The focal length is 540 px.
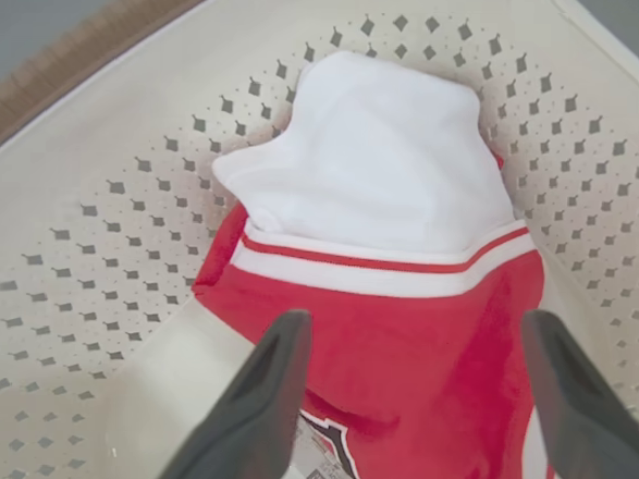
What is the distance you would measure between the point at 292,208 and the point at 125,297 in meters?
0.102

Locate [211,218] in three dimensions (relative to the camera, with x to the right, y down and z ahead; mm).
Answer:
(-48, -9, 257)

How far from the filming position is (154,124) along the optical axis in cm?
20.0

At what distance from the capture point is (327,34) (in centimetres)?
19.8

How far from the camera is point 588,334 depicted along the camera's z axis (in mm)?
230

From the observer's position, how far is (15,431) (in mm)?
242

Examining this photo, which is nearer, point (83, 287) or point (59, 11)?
point (83, 287)

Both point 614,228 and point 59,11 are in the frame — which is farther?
point 59,11

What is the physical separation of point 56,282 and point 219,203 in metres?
0.070

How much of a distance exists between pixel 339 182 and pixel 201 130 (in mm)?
58

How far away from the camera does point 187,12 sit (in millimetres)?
171

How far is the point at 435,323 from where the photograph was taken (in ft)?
0.585

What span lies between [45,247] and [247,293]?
74mm

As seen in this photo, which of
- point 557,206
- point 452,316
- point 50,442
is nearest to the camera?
point 452,316

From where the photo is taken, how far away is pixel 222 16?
17.8cm

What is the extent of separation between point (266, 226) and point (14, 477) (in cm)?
14.8

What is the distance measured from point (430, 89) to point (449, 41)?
0.019 metres

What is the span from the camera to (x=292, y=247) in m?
0.197

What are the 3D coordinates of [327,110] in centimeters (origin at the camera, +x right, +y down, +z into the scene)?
(0.3, -4.7, 19.9)

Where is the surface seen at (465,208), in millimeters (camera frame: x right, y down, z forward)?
(52, -11, 186)

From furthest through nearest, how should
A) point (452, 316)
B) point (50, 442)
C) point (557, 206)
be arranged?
point (50, 442) > point (557, 206) > point (452, 316)

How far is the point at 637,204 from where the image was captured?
173 millimetres

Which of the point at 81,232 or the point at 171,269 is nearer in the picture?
the point at 81,232
